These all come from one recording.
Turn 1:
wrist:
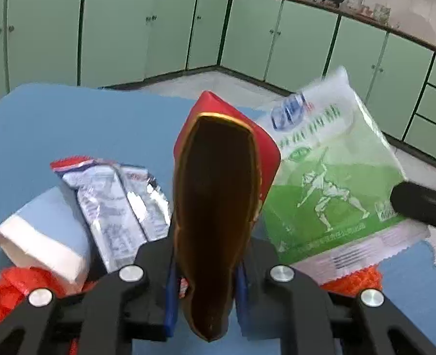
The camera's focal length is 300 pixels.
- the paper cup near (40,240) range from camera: 16 cm
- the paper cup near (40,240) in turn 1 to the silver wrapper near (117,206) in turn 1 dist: 6 cm
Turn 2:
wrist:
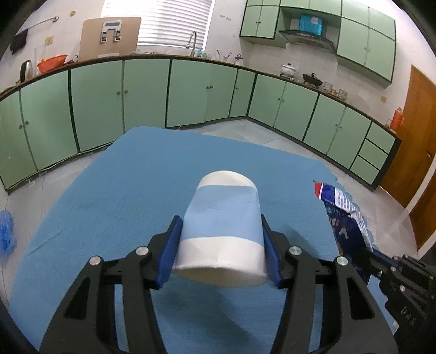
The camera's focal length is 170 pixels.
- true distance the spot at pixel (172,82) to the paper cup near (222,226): 157 cm
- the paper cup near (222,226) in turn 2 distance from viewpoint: 9 cm
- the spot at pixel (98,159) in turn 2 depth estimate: 27 cm
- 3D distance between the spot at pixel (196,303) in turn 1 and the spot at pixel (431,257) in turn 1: 28 cm
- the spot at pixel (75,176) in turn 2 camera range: 88 cm
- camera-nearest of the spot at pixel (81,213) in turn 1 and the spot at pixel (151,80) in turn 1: the spot at pixel (81,213) in turn 1
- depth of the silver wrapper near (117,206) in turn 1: 19 cm
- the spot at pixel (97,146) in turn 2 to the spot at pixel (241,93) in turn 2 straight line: 185 cm
